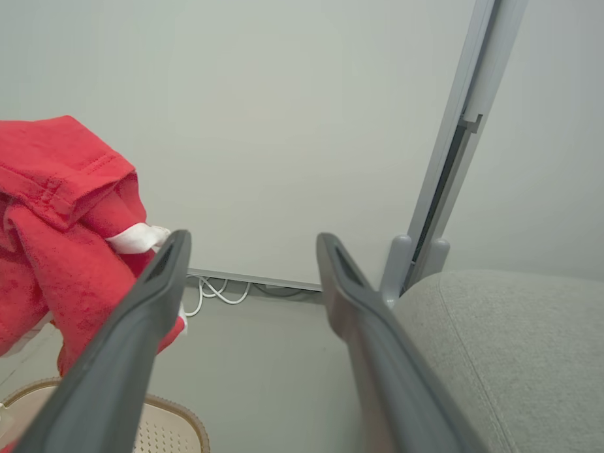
what's the gap in depth from point (168, 257) to point (130, 115) -> Roughly 51.4 centimetres.
How far does the camera sit from point (125, 138)? -> Roughly 62.5 centimetres.
Could you estimate how far point (270, 428) is from the camera? -> Roughly 55.1 centimetres.
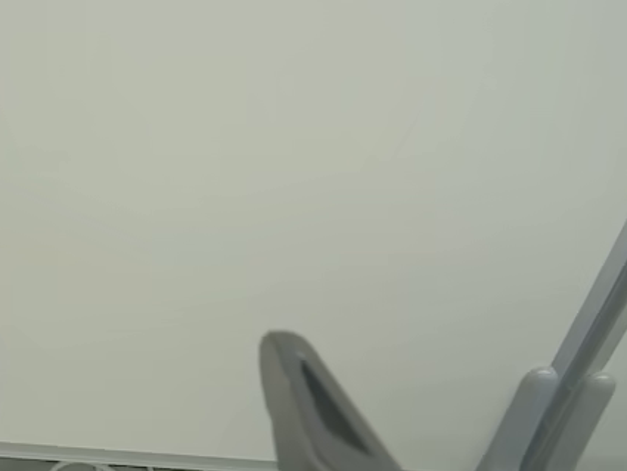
How far does the camera sit from point (615, 126)? -> Roughly 76.6 centimetres.
Could you estimate how far point (61, 433) is from the camera? -> Roughly 72.4 centimetres.
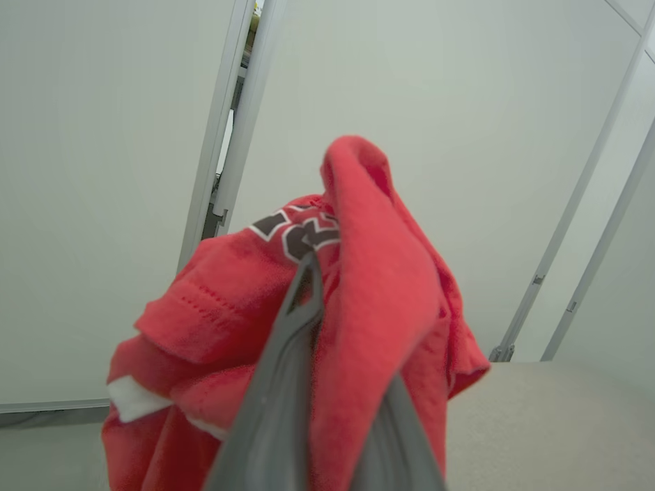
How far does the camera sit from point (311, 161)? -> Roughly 66.8 centimetres.
Could you estimate how far point (401, 131) is from the camera? -> Roughly 72.5 centimetres.
